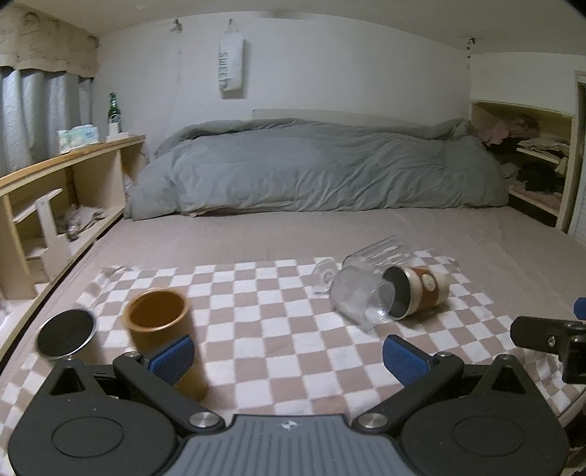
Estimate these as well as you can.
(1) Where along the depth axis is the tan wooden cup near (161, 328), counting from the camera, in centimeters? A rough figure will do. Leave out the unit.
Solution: 22
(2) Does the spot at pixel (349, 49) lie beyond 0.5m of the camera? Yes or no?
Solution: Yes.
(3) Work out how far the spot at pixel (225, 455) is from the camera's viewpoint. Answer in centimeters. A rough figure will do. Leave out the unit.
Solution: 4
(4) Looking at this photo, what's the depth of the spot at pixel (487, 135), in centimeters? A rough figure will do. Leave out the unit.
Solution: 138
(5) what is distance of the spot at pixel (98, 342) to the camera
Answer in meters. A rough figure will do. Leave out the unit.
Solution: 0.23
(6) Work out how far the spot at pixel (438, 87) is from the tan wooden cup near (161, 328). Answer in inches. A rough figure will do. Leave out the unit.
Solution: 73
